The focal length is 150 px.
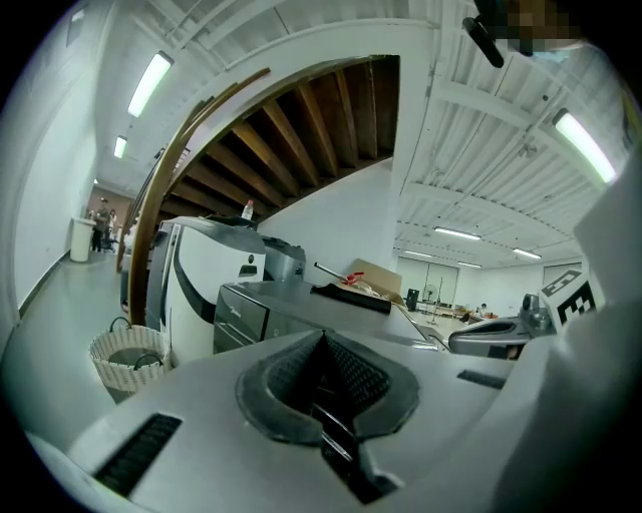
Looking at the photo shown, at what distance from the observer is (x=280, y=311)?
1.067ft

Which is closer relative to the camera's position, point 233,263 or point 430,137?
point 233,263

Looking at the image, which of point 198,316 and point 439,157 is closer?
point 198,316

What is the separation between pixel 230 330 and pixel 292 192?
1.762m

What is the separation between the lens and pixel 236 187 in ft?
4.749

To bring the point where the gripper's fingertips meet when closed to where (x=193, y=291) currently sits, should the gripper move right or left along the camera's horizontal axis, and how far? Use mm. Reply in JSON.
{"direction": "left", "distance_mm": 602}

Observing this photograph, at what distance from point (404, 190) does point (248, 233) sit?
2.398 meters

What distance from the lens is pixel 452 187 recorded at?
1855 mm

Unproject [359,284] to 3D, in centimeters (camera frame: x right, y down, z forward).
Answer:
(28.4, 21.1, 111.2)

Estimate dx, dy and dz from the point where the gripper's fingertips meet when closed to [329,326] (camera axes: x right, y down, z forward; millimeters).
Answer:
(7, 84, 170)

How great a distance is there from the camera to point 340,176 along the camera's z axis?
178.0 cm

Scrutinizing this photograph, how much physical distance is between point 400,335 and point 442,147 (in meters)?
2.105

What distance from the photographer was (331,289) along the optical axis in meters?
0.742

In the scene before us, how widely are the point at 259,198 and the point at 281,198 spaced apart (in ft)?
0.947

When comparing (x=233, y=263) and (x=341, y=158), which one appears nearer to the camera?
(x=233, y=263)

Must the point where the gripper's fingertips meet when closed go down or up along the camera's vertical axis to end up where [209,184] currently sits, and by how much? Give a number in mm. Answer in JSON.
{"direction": "up", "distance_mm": 719}

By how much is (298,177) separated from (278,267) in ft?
3.621

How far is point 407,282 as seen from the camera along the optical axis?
430.9 centimetres

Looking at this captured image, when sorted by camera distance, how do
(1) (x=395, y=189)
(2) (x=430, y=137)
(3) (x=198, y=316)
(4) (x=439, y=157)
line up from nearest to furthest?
(3) (x=198, y=316), (2) (x=430, y=137), (4) (x=439, y=157), (1) (x=395, y=189)

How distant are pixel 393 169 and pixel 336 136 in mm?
884

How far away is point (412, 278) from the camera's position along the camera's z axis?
4.280 m

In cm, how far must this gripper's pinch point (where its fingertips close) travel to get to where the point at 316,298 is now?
45.7

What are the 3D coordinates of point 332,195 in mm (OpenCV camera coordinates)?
(134, -760, 1827)

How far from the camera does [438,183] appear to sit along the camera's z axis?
189.6 cm

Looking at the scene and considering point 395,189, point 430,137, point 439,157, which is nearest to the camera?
point 430,137

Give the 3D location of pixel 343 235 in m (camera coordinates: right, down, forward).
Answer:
(0.256, -0.239, 1.769)

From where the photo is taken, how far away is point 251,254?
811 mm
